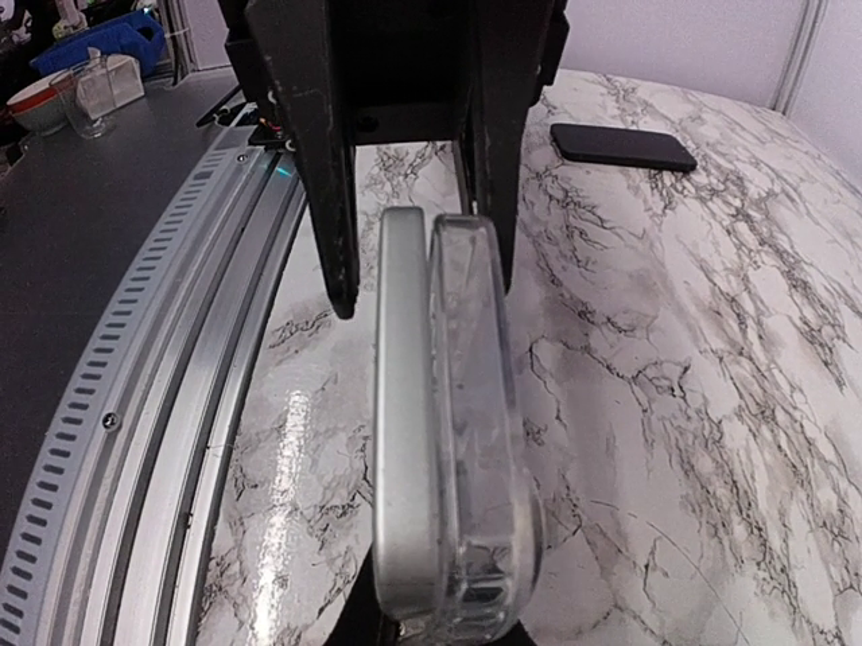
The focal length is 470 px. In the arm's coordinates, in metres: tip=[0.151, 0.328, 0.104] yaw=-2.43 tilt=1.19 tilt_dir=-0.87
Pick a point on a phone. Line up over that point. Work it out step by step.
Phone: at (590, 144)
Spot straight below the gripper: (425, 555)
Error right in the picture ≈ 0.167 m
Error up in the picture ≈ 0.367 m
Picture right, in the arm's axes = (cos(yaw), sin(yaw)) = (cos(-2.43), sin(-2.43)) = (-0.757, -0.653)
Picture up, in the arm's axes = (-sin(yaw), cos(yaw)) = (0.653, -0.757)
Move = error right * picture right + error up * picture up = 0.167 * (-0.757, -0.653) + 0.367 * (0.653, -0.757) = (0.113, -0.387) m
Target = tip + move = (0.151, 0.328) + (0.113, -0.387) = (0.264, -0.059) m
Distance to move = sqrt(0.113^2 + (-0.387)^2) = 0.403 m
Already lined up (within 0.02 m)? 0.403 >= 0.02, so no
